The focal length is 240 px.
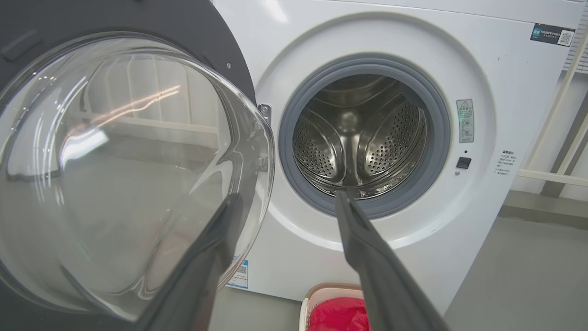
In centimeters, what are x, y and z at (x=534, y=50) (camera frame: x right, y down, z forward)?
(37.7, -18.1, 35.4)

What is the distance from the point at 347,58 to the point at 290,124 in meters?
0.16

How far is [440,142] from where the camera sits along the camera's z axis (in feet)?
1.44

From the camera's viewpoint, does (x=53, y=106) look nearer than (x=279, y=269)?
Yes

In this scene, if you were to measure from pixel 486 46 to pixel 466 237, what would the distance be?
0.36 meters

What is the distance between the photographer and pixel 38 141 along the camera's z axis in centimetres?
14.5

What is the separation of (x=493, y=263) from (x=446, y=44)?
893 millimetres

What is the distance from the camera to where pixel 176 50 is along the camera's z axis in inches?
8.93

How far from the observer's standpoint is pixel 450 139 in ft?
1.45

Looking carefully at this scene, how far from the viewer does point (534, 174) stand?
4.098 feet

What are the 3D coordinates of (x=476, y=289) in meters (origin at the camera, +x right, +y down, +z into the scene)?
(0.577, 0.393, 0.743)

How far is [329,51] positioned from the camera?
0.41m

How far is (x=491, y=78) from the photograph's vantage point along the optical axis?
37.8 cm

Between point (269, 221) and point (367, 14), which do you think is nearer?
point (367, 14)

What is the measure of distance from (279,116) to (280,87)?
57 millimetres

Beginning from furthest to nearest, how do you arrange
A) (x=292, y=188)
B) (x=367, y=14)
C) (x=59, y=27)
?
(x=292, y=188), (x=367, y=14), (x=59, y=27)

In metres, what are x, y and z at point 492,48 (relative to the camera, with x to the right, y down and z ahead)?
(0.314, -0.185, 0.363)

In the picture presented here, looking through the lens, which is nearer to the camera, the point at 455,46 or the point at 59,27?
the point at 59,27

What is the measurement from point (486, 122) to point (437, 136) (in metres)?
0.08

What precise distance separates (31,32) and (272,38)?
12.85 inches

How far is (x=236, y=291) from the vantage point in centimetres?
65.4

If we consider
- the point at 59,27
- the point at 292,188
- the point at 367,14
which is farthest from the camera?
the point at 292,188

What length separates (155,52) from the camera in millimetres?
206
